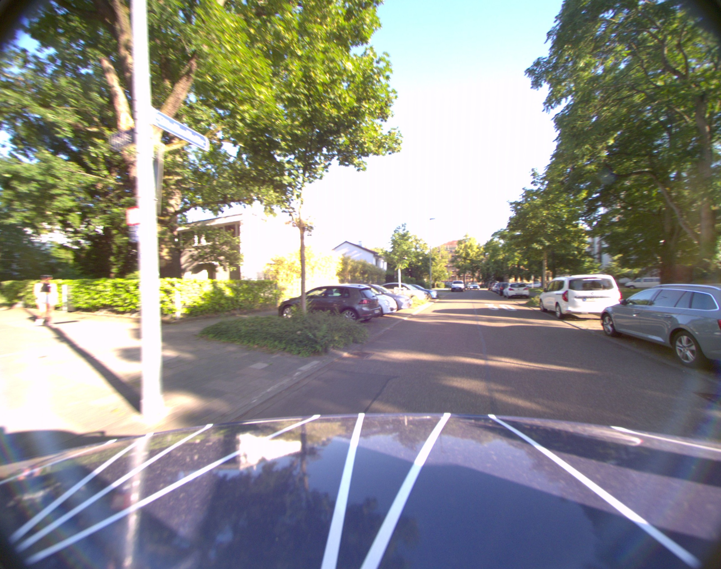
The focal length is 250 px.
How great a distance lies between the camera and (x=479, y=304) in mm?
17776

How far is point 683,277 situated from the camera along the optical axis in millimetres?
16420

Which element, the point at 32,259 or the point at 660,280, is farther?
the point at 32,259

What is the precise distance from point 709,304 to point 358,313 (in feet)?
24.8

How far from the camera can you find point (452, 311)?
1419 centimetres

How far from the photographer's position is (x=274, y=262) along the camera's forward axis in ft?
49.5

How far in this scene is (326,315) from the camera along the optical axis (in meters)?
9.27

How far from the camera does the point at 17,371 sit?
15.8ft

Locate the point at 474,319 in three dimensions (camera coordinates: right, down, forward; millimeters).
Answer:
(4863, 1397, 10885)

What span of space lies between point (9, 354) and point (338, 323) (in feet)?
25.0

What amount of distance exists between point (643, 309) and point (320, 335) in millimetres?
7250

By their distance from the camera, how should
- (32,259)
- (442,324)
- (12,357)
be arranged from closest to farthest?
(12,357) < (442,324) < (32,259)

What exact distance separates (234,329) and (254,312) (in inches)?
191

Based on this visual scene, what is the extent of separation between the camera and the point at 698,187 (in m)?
13.6

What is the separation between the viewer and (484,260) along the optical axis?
72056 millimetres

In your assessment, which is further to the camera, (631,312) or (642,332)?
(631,312)

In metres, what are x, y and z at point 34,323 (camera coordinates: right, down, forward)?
(-13.23, 1.46, 10.23)

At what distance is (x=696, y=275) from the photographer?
602 inches

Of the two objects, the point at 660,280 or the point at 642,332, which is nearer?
the point at 642,332

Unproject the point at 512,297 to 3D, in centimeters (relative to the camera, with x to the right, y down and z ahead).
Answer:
(1536, 98, 2578)

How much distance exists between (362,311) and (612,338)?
7.19 m

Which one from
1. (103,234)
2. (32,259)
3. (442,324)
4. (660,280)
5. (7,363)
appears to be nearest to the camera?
(7,363)

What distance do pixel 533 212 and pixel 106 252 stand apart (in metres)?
26.9
